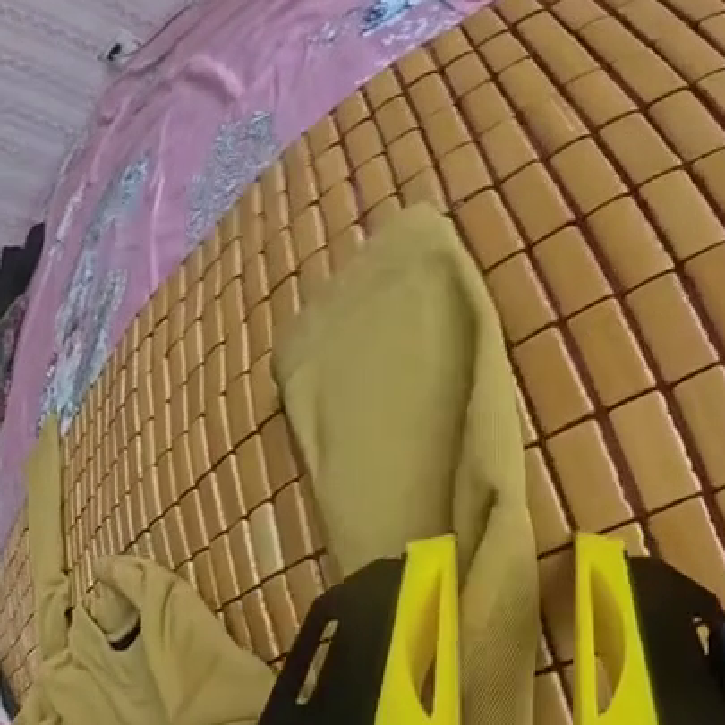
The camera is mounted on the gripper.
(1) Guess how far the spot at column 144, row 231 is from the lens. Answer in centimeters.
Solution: Close to 49.7 centimeters.
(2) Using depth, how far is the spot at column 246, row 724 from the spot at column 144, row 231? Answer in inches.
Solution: That's roughly 17.5 inches.
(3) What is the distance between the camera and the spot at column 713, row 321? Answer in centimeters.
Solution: Maybe 13.5 centimeters.
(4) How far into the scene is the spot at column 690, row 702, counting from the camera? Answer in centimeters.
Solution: Its depth is about 5.1 centimeters.
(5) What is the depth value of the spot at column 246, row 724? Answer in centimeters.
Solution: Roughly 20.6 centimeters from the viewpoint.
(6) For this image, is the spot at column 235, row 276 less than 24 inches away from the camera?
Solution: Yes.
